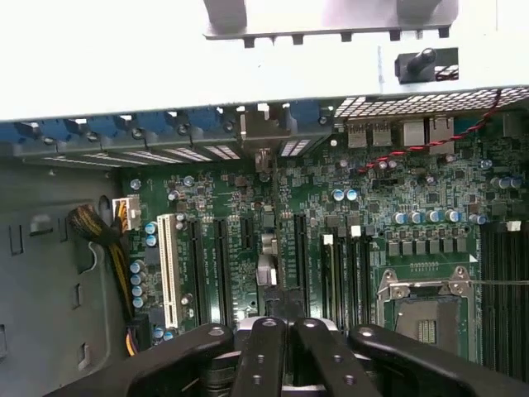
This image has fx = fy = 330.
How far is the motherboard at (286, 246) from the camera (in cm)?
26.0
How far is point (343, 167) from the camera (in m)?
0.250
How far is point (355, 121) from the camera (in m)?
0.221
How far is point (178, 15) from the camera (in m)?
0.267
